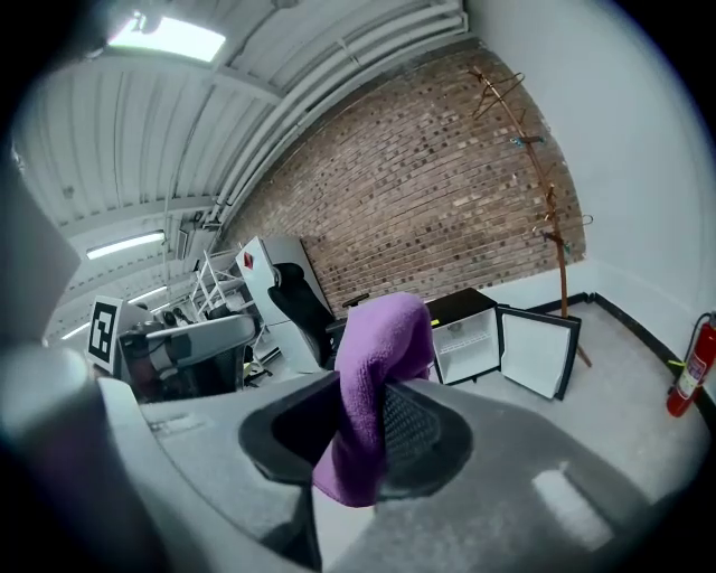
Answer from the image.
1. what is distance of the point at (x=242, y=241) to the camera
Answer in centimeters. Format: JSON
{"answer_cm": 240.0}
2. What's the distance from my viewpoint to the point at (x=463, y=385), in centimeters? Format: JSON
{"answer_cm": 85.0}
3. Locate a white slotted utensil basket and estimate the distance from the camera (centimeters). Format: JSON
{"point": null, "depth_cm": null}
